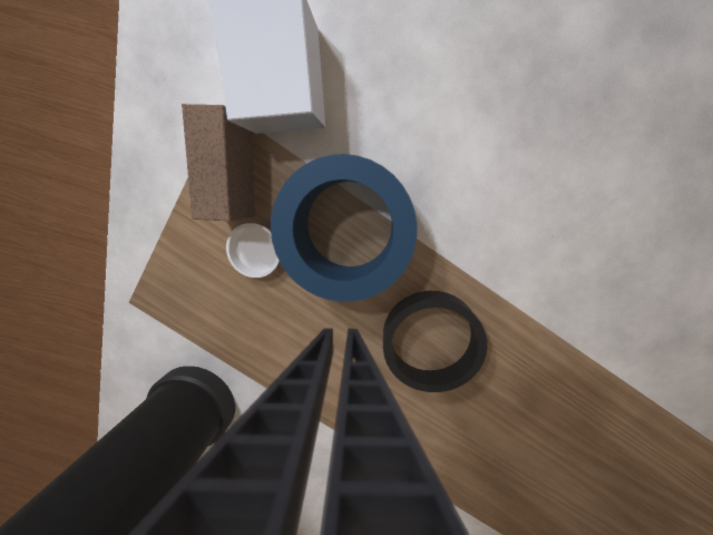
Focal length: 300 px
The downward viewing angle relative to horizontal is 75°.
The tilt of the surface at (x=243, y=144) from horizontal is 90°.
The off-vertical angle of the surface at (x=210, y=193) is 90°.
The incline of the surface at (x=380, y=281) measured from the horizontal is 0°.
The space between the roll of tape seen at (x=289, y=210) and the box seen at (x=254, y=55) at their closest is 1 inch.
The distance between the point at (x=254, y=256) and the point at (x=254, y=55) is 6 inches.
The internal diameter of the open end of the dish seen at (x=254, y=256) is 2 inches.
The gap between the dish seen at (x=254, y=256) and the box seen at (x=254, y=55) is 3 inches.
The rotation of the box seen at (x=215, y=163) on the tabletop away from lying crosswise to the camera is 87°.
